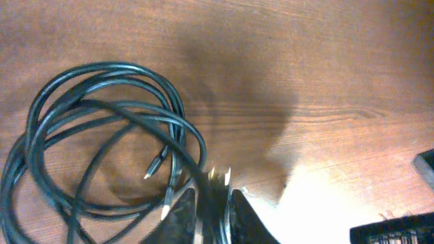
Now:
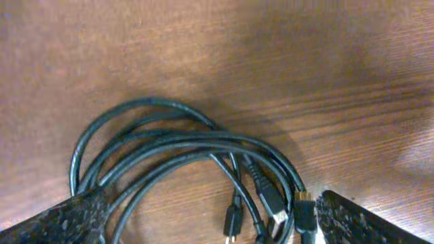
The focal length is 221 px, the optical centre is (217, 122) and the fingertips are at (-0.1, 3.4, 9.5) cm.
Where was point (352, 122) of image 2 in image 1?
[243, 124]
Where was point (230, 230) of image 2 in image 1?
[151, 170]
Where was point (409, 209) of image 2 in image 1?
[271, 183]
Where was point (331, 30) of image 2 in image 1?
[236, 65]
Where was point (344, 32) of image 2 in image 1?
[243, 68]
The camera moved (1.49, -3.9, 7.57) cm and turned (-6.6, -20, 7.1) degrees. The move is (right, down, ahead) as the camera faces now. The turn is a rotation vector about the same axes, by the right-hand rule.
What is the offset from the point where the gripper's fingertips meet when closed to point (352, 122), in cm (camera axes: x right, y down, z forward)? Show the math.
Match in image 1: (243, 124)
Lens distortion: small
Without the rotation = (243, 124) rotated by (6.6, 20, -7.1) degrees = (327, 88)
Shift in y = 88 − 122 = -34 px
Pixels from centre = 88 − 122 = -34 px
Depth = (focal length × move down − pixels from centre × move ahead) / shift = (221 × (-3.9) − (-34) × 7.57) / (-34) = (-861.9 − (-257.38)) / (-34) = -604.52 / (-34) = 17.8 cm
Right of the camera = (x − centre x) × depth / focal length = (352 − 217) × 17.8 / 221 = 10.9 cm
Down from the camera = (y − centre y) × depth / focal length = (122 − 122) × 17.8 / 221 = 0.0 cm
From the fingertips = (right, down, depth) − fingertips = (10.9, 0.0, 17.8) − (-0.1, 3.4, 9.5) = (11.0, -3.4, 8.3) cm
Would the fingertips close on that exact spot? no
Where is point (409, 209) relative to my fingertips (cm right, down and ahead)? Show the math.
Match in image 1: (271, 183)
Lens distortion: small
Without the rotation = (271, 183) rotated by (6.6, 20, -7.1) degrees = (369, 151)
Shift in y = 151 − 209 = -58 px
Pixels from centre = 151 − 122 = 29 px
Depth = (focal length × move down − pixels from centre × move ahead) / shift = (221 × (-3.9) − 29 × 7.57) / (-58) = (-861.9 − 219.53) / (-58) = -1081.43 / (-58) = 18.6 cm
Right of the camera ≈ 16.4 cm
Down from the camera ≈ 7.4 cm
From the fingertips = (right, down, depth) − fingertips = (16.4, 7.4, 18.6) − (-0.1, 3.4, 9.5) = (16.5, 4.0, 9.1) cm
Would the fingertips close on that exact spot? no
